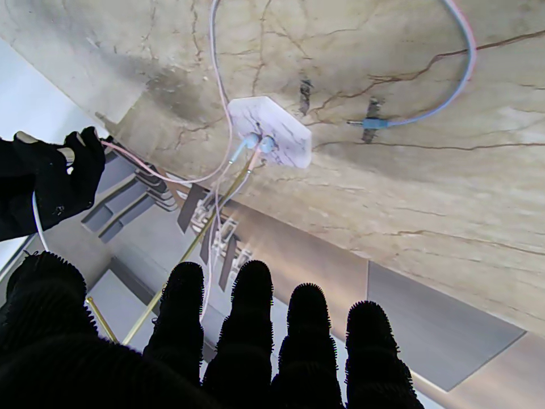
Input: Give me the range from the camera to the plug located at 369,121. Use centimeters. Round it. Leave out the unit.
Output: 23
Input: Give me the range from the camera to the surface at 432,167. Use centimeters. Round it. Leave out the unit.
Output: 24
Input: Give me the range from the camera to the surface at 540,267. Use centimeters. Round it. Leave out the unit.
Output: 28
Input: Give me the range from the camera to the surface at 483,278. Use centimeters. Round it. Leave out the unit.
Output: 35
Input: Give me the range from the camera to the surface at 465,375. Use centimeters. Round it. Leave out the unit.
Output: 44
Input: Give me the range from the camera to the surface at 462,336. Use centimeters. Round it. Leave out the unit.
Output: 46
